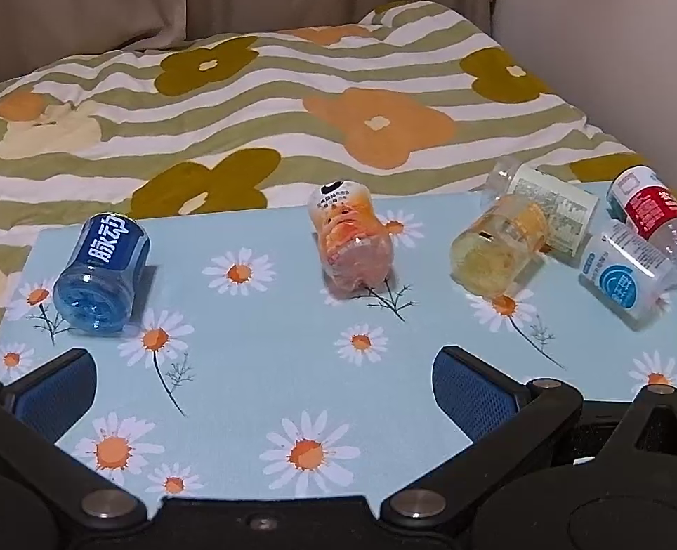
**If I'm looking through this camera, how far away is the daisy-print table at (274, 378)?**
About 38.0 centimetres.

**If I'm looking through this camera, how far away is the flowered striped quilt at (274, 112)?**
About 94.4 centimetres.

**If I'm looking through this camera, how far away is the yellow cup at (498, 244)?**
About 40.4 centimetres.

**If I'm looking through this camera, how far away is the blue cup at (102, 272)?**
About 37.1 centimetres.

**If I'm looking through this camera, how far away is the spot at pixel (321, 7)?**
About 146.6 centimetres.

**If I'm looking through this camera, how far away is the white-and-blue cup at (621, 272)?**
About 40.1 centimetres.

